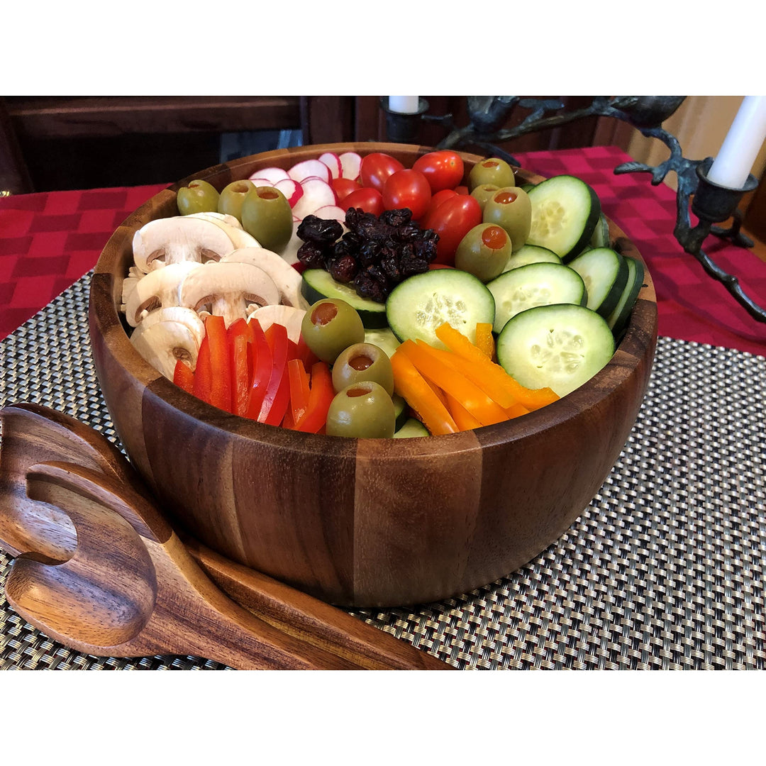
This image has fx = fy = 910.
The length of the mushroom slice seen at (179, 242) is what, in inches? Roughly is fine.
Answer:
2 inches
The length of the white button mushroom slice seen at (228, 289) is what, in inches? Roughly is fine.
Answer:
2 inches
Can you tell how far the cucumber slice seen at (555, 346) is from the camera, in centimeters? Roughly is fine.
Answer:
40 centimeters
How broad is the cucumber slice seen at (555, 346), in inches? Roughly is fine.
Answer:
2 inches
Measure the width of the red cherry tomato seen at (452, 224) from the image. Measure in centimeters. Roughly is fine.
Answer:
2 centimeters
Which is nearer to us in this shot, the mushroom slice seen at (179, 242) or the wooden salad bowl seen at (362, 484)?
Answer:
The wooden salad bowl
